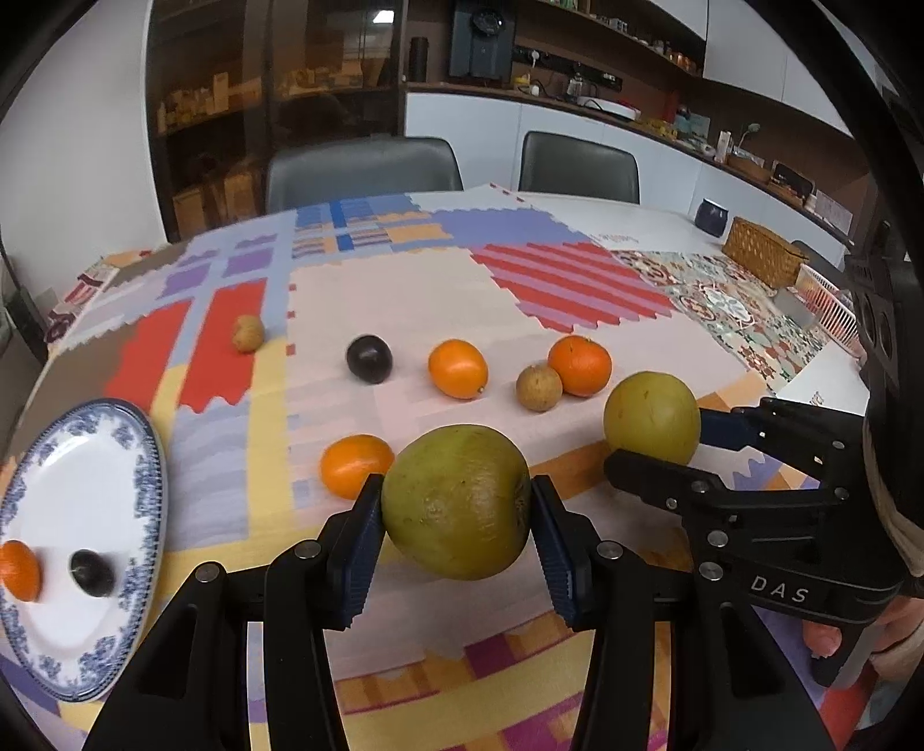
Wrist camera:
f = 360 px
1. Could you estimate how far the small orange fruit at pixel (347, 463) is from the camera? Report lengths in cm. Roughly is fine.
15 centimetres
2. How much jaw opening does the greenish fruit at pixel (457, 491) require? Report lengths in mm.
43 millimetres
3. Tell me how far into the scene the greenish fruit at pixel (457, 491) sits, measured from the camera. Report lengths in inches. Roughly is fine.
4 inches
